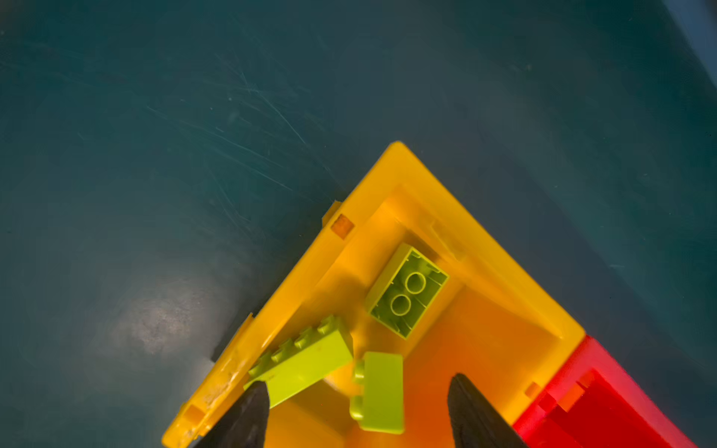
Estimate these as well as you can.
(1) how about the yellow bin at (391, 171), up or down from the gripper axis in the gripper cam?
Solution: up
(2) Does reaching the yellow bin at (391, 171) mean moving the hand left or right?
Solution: right
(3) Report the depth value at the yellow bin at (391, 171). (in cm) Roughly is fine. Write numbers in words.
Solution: nine centimetres
